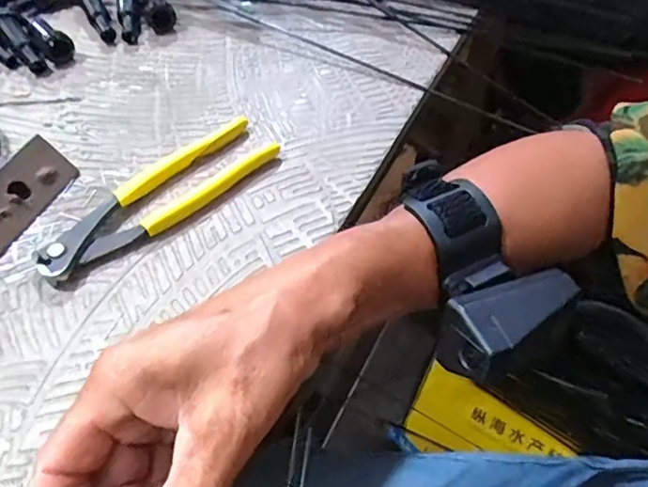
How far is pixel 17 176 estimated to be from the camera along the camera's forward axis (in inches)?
13.83

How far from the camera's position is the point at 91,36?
1.523 feet

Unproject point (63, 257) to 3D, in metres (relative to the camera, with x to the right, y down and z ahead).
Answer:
(-0.154, 0.008, 0.323)

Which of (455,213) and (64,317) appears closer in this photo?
(455,213)

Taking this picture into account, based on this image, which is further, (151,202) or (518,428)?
(518,428)

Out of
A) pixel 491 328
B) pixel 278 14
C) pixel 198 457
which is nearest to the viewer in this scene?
pixel 198 457

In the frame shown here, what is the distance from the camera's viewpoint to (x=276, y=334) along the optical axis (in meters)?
0.19

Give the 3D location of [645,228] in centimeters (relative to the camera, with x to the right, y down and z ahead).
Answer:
(15.7, -0.7, 26.5)

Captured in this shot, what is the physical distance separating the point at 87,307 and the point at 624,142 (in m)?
0.30

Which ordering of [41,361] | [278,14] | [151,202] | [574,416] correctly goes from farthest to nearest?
[574,416], [278,14], [151,202], [41,361]

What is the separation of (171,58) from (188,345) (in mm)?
331

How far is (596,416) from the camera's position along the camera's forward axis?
3.338 ft

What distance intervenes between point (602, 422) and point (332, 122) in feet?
2.97

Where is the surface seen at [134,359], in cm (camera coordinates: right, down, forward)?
(-6.4, 3.9, 18.4)

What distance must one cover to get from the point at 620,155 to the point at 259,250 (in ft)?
0.67

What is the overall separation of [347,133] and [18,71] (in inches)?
10.79

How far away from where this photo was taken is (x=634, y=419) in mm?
989

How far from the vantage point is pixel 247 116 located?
1.339 ft

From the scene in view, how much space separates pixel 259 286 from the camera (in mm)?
207

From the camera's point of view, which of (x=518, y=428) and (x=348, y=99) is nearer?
(x=348, y=99)

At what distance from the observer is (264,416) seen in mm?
185

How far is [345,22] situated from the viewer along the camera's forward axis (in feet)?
1.55

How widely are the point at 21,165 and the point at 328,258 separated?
9.76 inches
